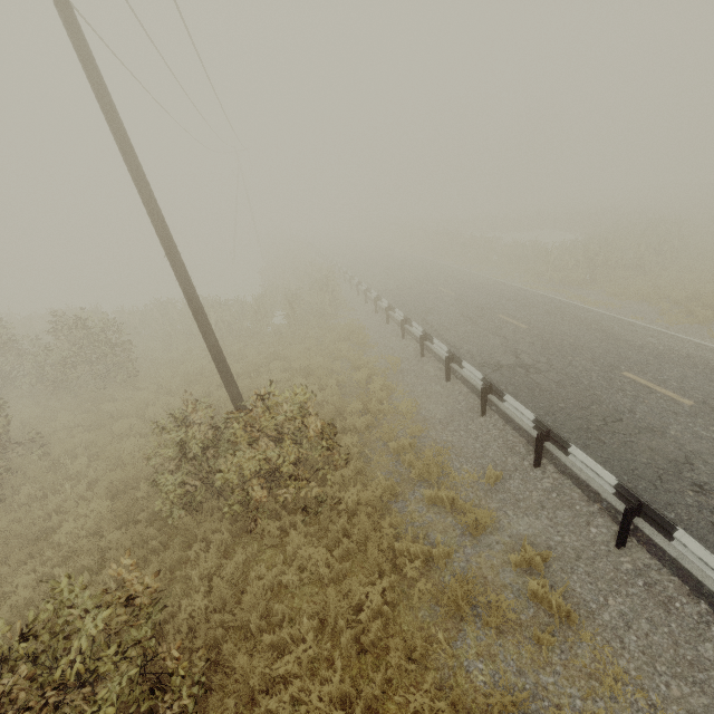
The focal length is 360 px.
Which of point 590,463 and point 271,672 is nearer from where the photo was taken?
point 271,672

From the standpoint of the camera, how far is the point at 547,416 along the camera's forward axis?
858 cm

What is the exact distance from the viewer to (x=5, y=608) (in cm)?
553

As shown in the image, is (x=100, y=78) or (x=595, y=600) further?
(x=100, y=78)

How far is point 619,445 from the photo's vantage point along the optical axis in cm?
737

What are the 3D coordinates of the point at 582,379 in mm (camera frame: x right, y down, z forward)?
(6145, 622, 9711)

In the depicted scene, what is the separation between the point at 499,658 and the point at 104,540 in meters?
7.01

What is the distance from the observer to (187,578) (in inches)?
249

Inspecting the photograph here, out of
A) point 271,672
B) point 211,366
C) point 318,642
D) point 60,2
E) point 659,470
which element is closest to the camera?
point 271,672

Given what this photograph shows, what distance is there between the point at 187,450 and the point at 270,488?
5.88ft

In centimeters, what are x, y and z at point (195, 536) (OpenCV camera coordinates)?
(-312, 346, 690)

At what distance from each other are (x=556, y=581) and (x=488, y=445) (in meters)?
3.17

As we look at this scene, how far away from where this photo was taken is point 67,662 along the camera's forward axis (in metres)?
3.38

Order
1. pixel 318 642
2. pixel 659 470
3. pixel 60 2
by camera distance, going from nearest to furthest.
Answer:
pixel 318 642 < pixel 60 2 < pixel 659 470

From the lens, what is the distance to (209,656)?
496 cm

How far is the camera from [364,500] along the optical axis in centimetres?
683

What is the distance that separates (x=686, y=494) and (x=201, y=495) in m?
8.94

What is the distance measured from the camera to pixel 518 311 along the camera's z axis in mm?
15133

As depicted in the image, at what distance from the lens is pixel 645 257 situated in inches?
734

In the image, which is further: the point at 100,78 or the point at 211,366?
the point at 211,366
